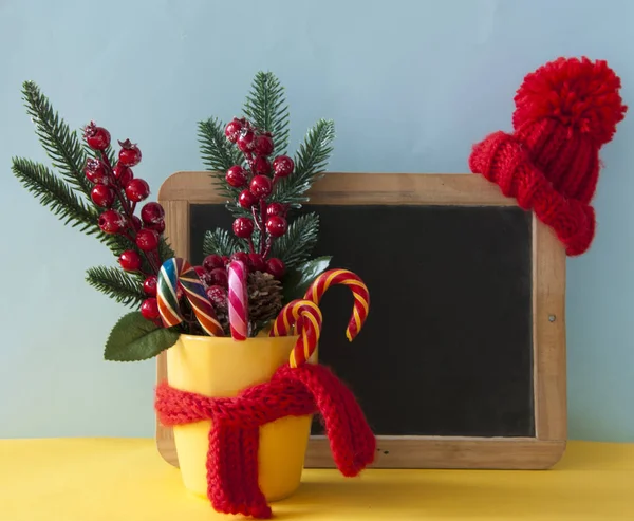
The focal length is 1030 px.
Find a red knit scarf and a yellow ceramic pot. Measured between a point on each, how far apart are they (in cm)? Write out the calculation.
Red knit scarf: at (261, 412), depth ≈ 58.8 cm
Yellow ceramic pot: at (226, 382), depth ≈ 59.7 cm
Gap across the image ≈ 2.6 cm
Depth gap = 59.7 − 58.8 = 0.9 cm
Total distance = √(gap across the image² + depth gap²) = √(2.6² + 0.9²) = 2.8 cm
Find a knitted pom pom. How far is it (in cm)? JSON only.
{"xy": [573, 97], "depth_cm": 69.4}
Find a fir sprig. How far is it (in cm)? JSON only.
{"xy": [56, 137], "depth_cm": 64.2}
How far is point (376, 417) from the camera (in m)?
0.709
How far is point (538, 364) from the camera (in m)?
0.703
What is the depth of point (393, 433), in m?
0.707
